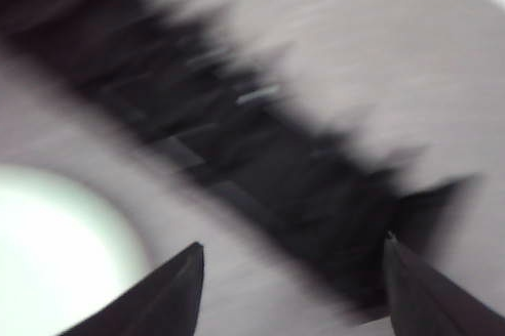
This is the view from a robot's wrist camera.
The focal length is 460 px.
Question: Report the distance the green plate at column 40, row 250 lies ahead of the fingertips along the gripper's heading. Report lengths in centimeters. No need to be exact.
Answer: That'd be 17 centimeters.

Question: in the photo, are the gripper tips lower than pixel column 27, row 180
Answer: Yes.

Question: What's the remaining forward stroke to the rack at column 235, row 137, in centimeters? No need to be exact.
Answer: The rack at column 235, row 137 is 26 centimeters ahead.

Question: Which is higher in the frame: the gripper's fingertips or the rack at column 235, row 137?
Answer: In the frame, the rack at column 235, row 137 appears higher than the gripper's fingertips.

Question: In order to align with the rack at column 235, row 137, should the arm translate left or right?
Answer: Left!

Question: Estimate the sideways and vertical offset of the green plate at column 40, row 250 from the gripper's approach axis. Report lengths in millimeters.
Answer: You'd move 177 millimeters left and 113 millimeters down.

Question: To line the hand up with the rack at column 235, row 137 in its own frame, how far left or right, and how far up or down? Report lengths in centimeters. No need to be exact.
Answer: Go 5 centimeters left and 6 centimeters down.

